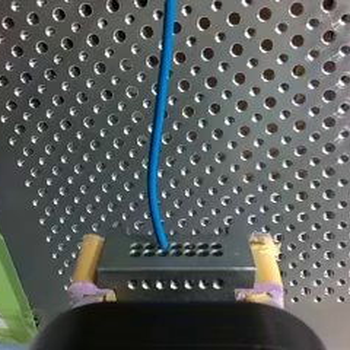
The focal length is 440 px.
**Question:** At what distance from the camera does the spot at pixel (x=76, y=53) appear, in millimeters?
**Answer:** 323mm

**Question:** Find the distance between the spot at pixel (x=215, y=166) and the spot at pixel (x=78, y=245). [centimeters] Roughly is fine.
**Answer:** 16cm

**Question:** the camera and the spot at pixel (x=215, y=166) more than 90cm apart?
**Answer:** No

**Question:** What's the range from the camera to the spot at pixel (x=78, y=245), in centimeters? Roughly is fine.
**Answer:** 41cm

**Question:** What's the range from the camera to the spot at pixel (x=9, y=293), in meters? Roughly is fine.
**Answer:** 0.45m

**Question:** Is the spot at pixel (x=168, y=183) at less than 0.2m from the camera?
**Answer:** No

